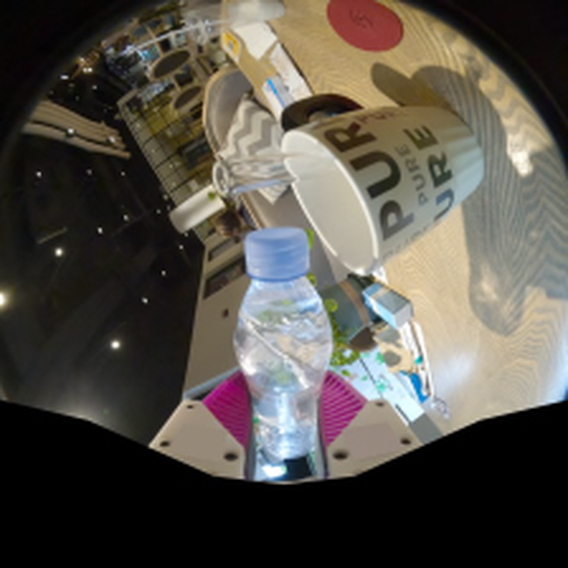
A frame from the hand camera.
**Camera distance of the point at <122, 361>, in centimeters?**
That's 219.1 cm.

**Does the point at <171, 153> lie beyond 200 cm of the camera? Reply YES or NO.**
YES

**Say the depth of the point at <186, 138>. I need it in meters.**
Somewhere near 4.702 m.

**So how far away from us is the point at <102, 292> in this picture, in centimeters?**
The depth is 228.0 cm.

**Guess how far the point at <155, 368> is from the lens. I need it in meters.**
2.615 m or so.

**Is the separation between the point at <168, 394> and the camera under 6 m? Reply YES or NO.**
YES

